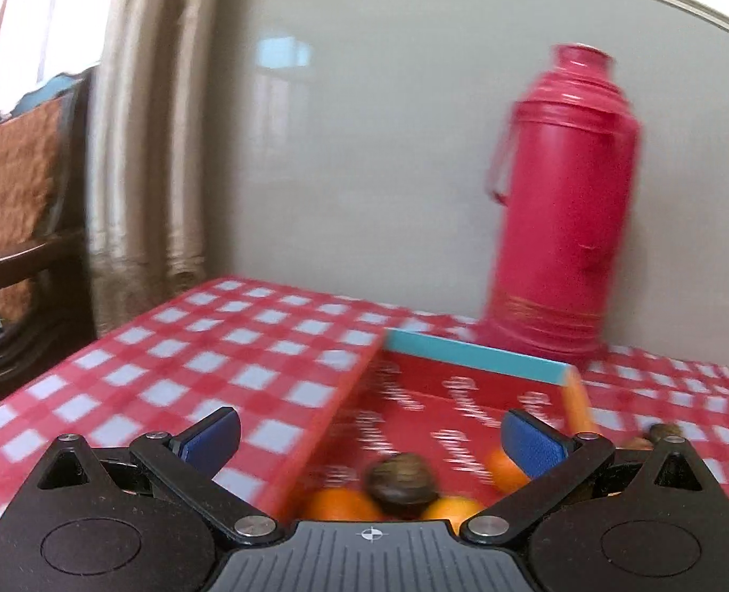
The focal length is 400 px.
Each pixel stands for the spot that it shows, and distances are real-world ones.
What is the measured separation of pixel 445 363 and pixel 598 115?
0.913 ft

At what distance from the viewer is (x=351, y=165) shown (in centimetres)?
55.8

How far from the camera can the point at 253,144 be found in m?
0.594

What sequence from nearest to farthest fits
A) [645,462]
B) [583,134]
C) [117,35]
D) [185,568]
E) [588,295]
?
1. [185,568]
2. [645,462]
3. [583,134]
4. [588,295]
5. [117,35]

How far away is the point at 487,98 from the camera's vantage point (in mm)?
473

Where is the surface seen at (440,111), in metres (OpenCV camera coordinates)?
(0.103, -0.255, 0.498)

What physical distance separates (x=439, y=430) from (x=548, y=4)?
1.840 ft

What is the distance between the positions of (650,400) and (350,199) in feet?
1.575

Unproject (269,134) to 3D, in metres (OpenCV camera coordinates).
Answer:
(-0.150, -0.255, 0.581)

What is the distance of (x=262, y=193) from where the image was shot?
613 millimetres

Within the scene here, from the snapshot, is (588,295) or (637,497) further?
(588,295)

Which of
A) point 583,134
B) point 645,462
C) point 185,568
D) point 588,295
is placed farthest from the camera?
point 588,295

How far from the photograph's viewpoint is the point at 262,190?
0.612 m

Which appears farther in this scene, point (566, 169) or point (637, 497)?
point (566, 169)

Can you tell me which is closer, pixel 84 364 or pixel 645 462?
pixel 645 462

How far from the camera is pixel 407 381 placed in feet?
1.146

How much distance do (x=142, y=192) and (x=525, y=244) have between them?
21.40 inches

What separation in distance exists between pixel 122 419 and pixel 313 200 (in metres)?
0.421

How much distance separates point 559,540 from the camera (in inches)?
1.99

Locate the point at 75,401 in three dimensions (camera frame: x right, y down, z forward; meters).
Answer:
(-0.254, 0.088, 0.272)

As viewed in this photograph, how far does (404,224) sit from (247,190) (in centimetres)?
26.6

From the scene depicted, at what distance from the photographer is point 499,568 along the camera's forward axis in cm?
4.7

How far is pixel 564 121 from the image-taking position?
323mm
